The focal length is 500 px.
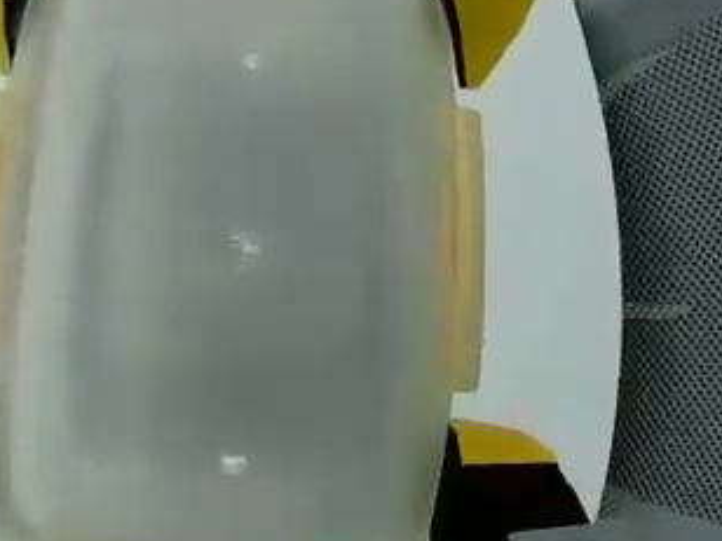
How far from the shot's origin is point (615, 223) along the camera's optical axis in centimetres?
19.3

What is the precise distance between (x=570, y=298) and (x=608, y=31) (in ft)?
0.436

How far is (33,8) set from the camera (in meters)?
0.092

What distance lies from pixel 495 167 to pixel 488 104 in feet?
0.083

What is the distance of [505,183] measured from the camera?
0.184 m

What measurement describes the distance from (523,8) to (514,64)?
3.81 inches

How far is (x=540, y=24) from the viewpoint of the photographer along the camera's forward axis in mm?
193

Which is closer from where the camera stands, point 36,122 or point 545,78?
point 36,122

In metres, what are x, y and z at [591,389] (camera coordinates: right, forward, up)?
(0.098, 0.186, -0.051)

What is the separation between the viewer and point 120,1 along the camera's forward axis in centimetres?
10.6

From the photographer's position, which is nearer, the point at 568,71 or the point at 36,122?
the point at 36,122

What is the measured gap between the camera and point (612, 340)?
18.9cm

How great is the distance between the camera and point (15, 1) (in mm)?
81

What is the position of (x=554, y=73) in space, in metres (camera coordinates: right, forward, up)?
(0.088, 0.192, 0.079)

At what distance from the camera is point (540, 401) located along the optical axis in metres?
0.182

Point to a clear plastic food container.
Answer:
(228, 263)
